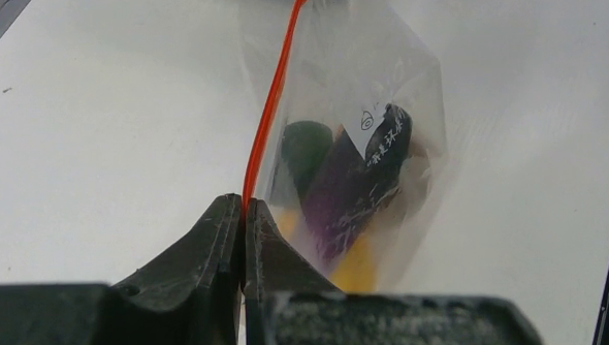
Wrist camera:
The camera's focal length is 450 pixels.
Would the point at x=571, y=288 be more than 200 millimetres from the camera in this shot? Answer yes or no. Yes.
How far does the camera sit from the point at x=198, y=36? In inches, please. The point at x=198, y=36 appears at a camera distance of 19.6 inches.
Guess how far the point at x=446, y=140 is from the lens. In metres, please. The point at x=446, y=140 has a depth from the camera of 0.414 metres.
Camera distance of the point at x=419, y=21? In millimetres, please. The point at x=419, y=21 lies at roughly 471 millimetres from the camera.
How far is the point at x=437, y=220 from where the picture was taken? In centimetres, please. The depth of the point at x=437, y=220 is 38.7 centimetres.
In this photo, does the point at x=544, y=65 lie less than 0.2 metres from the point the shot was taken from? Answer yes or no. No.
